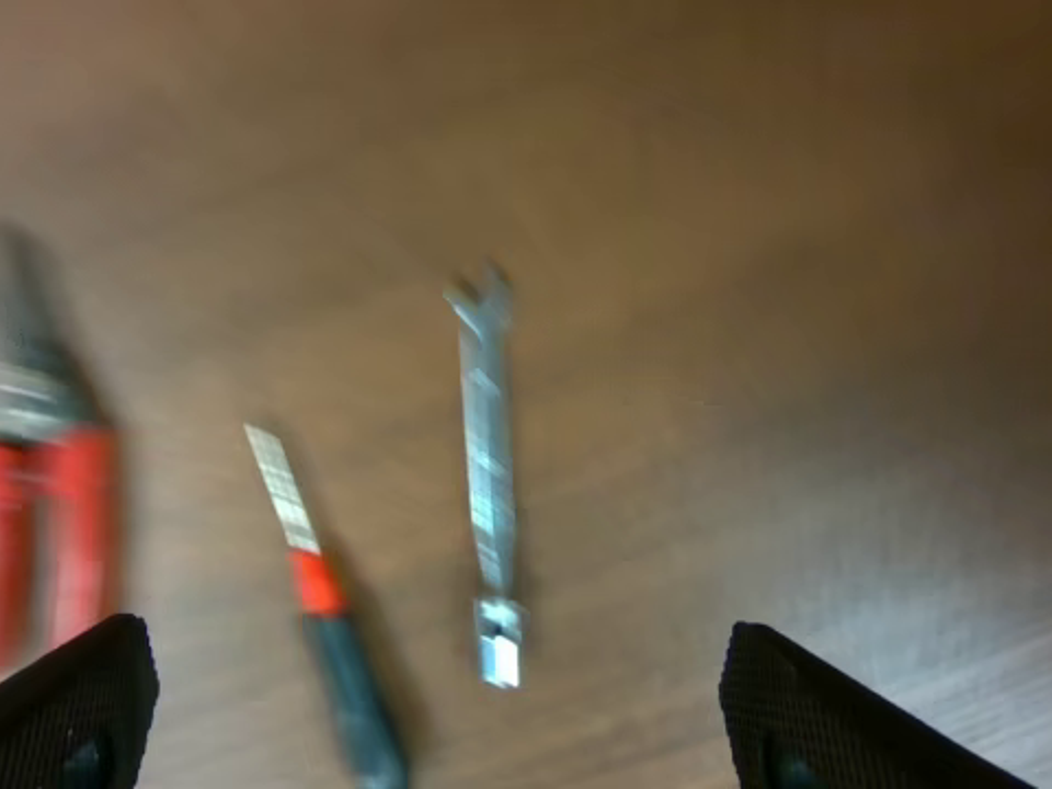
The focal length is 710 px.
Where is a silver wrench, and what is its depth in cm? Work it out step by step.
Location: (487, 500)
Endpoints: (478, 281), (491, 684)
Size in pixels = sqrt((491 - 478)^2 + (684 - 281)^2) = 403 px
Real size: about 14.8 cm
Distance from the camera = focal length * real size / size in pixels = 710 * 14.8 / 403 = 26.1 cm
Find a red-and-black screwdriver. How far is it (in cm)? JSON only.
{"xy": [325, 619], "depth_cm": 25.5}
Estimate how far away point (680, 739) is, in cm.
26.8
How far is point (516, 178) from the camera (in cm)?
26.5
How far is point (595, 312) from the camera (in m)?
0.265
